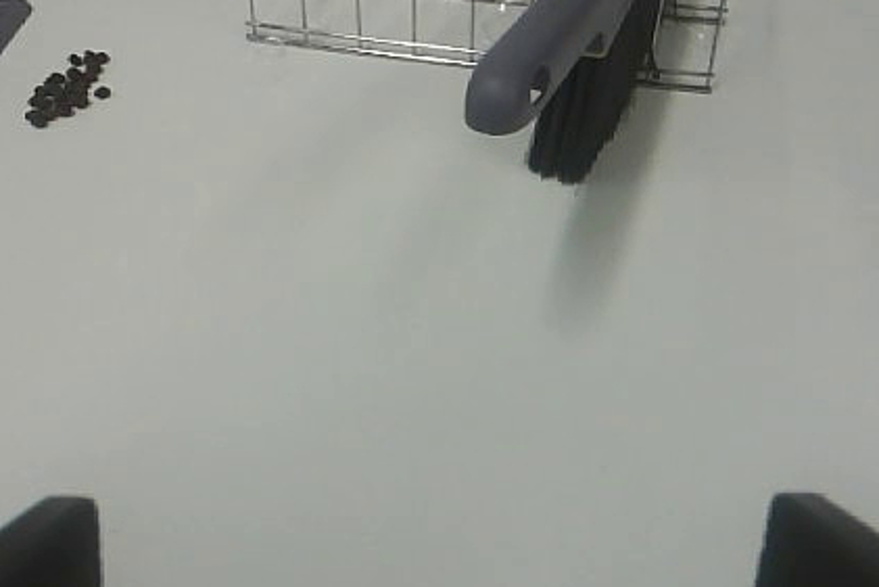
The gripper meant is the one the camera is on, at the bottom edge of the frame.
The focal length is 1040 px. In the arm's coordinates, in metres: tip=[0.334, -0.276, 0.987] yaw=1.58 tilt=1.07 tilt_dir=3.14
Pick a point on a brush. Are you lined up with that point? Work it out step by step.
Brush: pixel (585, 28)
Going straight down, the gripper lands: below the picture
Gap right in the picture ≈ 0.082 m
Gap up in the picture ≈ 0.345 m
Picture right, in the arm's axes = (cos(yaw), sin(yaw)) = (cos(1.58), sin(1.58)) = (-0.009, 1.000)
Picture up, in the arm's axes = (-sin(yaw), cos(yaw)) = (-1.000, -0.009)
Move = gap right · picture right + gap up · picture up = 0.082 · (-0.009, 1.000) + 0.345 · (-1.000, -0.009) = (-0.346, 0.079) m
Target = tip + move = (0.334, -0.276) + (-0.346, 0.079) = (-0.012, -0.197) m
Distance to move = √((-0.346)² + 0.079²) = 0.355 m
Lined up (within 0.02 m)? 0.355 ≥ 0.02, so no
